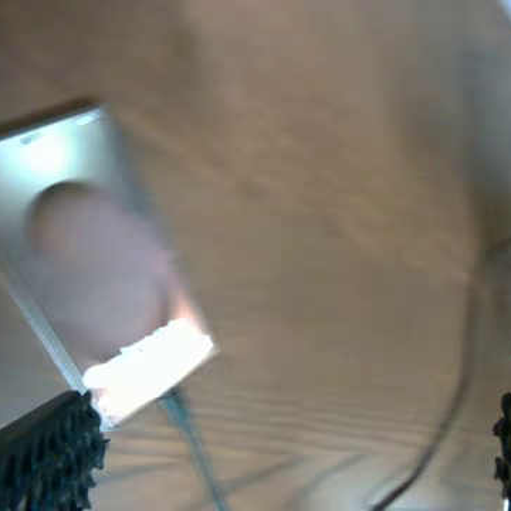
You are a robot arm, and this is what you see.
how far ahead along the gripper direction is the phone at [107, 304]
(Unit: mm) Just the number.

142

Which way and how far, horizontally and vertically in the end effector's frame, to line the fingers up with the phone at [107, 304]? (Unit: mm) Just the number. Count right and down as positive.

(-108, 61)

